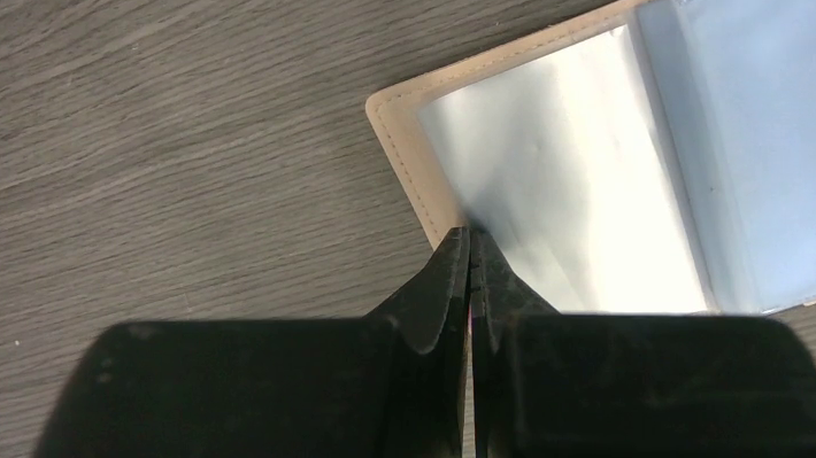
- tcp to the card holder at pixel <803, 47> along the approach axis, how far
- approx. 0.026 metres
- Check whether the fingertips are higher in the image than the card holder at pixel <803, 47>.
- no
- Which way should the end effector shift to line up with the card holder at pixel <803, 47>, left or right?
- right
